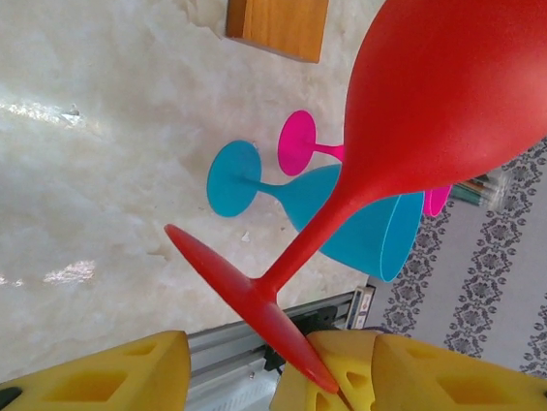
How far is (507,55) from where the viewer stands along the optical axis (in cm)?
10.5

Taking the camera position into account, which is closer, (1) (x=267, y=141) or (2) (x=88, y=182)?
(2) (x=88, y=182)

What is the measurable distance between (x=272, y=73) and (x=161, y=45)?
0.132m

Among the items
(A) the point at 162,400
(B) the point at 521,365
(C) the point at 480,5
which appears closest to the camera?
(A) the point at 162,400

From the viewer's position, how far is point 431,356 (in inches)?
2.98

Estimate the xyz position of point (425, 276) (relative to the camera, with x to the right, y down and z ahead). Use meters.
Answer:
(0.324, 0.152, 0.802)

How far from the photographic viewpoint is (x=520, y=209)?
28.34 inches

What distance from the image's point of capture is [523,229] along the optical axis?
0.715 meters

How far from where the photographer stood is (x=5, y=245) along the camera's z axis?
0.220 meters

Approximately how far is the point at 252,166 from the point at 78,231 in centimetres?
17.6

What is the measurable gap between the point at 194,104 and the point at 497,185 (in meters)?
0.508

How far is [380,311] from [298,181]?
0.633 m

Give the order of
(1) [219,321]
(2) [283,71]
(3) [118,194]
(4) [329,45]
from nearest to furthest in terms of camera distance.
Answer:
1. (3) [118,194]
2. (2) [283,71]
3. (1) [219,321]
4. (4) [329,45]

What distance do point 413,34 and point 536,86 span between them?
3.8cm

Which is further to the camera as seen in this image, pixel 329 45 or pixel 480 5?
pixel 329 45

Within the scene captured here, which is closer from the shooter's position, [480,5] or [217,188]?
[480,5]

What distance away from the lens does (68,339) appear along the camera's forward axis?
0.268 metres

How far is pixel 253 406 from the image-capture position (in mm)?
526

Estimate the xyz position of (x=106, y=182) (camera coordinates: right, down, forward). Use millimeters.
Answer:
(-114, -15, 260)

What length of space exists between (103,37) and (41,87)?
49 millimetres

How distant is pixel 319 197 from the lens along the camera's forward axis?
0.281 meters

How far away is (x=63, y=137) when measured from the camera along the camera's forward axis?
230 millimetres

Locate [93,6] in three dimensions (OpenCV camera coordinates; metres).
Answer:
(-0.106, -0.117, 0.224)
